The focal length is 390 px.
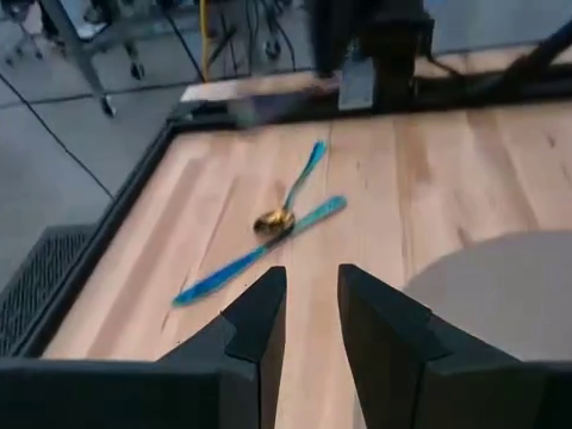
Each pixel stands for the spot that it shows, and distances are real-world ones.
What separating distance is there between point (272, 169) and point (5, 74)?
4811 millimetres

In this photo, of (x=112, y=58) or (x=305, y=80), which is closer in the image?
(x=305, y=80)

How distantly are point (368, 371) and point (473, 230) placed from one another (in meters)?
0.370

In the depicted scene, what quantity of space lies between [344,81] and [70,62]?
4204 mm

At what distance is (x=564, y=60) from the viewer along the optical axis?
579 mm

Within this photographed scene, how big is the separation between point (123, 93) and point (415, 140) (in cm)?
309.1

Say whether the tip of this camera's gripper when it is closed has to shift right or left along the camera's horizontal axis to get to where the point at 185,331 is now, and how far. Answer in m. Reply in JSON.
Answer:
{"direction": "left", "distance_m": 0.108}

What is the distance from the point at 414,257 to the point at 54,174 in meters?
2.543

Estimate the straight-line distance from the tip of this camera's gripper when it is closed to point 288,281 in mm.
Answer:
297

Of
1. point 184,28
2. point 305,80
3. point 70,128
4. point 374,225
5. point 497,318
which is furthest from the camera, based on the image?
point 184,28

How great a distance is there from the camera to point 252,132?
2.074 ft

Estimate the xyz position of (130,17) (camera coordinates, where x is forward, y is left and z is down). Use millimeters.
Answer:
(3249, 1325, -1679)

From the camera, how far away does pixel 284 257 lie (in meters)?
0.427

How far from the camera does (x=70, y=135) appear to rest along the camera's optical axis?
2736mm

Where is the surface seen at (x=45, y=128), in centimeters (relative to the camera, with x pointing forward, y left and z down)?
(289.1, 183.2, -65.9)

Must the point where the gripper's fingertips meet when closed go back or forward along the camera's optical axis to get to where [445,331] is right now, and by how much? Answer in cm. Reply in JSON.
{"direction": "back", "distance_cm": 4.2}

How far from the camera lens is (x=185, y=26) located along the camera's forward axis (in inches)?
125.81

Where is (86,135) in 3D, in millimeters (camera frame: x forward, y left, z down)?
(2690, 1411, -560)

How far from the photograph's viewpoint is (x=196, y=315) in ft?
1.289

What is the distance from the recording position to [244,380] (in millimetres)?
42

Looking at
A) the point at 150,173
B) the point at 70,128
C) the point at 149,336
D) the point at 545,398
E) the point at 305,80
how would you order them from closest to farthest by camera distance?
the point at 545,398 → the point at 149,336 → the point at 150,173 → the point at 305,80 → the point at 70,128

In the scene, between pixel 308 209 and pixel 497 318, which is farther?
pixel 308 209

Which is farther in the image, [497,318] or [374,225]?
[374,225]

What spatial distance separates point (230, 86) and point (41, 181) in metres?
2.096

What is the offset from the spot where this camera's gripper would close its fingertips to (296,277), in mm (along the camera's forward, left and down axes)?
(295, -2, 45)

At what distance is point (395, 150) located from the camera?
1.720 ft

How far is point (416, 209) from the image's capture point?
440 mm
